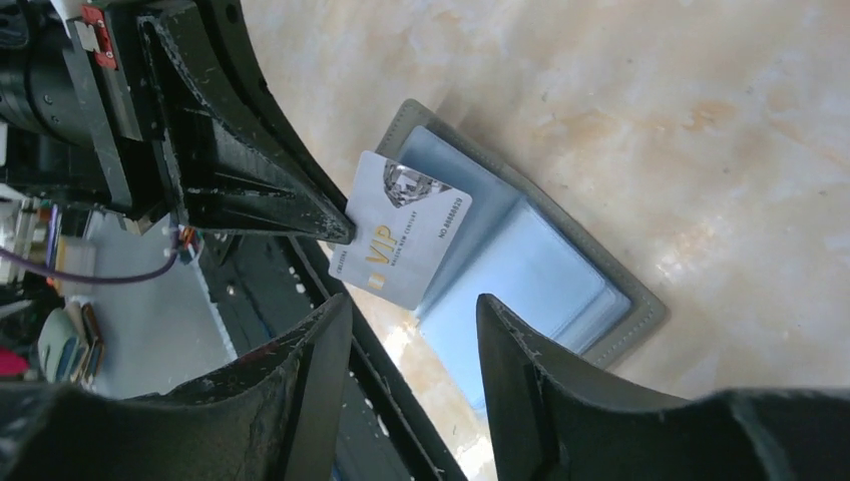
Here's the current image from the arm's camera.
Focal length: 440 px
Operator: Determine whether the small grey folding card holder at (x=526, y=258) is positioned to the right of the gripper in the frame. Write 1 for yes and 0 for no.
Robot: 1
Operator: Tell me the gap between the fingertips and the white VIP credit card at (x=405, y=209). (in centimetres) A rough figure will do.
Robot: 7 cm
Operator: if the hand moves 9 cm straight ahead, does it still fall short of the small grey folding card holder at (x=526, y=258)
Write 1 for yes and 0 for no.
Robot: 0
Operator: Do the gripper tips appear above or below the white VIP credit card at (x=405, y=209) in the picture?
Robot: below
